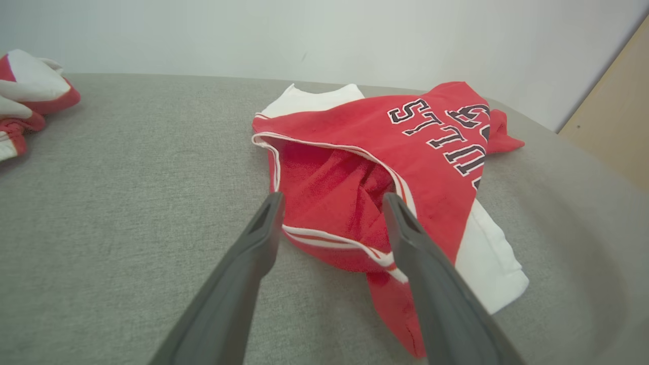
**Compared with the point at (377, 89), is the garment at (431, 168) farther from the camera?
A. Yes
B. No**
B

